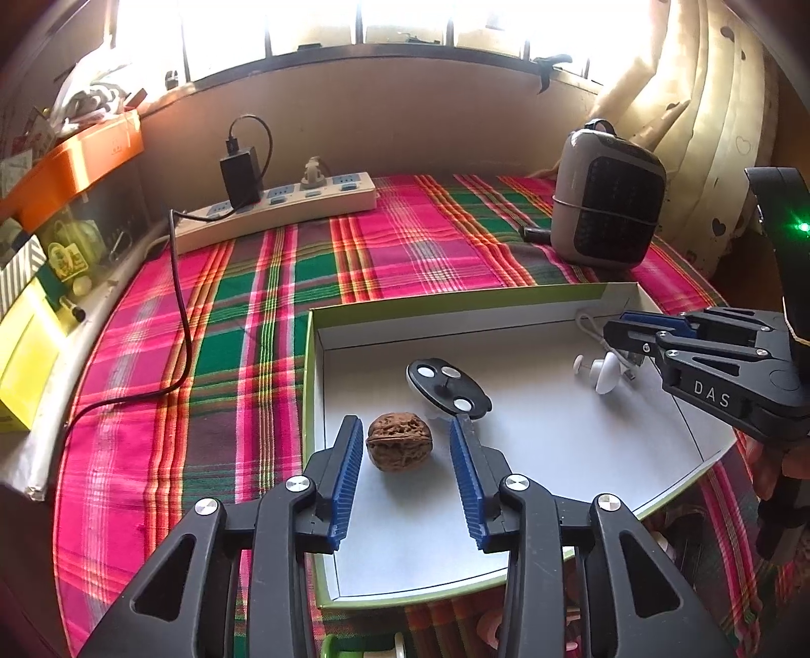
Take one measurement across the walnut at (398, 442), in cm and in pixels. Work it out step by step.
True span ~ 2.6 cm
Endpoints: (392, 412), (405, 468)
Span in pixels = sqrt((405 - 392)**2 + (468 - 412)**2) = 57 px
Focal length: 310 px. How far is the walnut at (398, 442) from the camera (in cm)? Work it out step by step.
Depth = focal length * true span / span in pixels = 310 * 2.6 / 57 = 14.1 cm
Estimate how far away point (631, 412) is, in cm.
15.8
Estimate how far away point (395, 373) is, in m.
0.180
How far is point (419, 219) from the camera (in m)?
0.316
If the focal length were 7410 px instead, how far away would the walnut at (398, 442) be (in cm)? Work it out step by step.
Depth = focal length * true span / span in pixels = 7410 * 2.6 / 57 = 338.0 cm
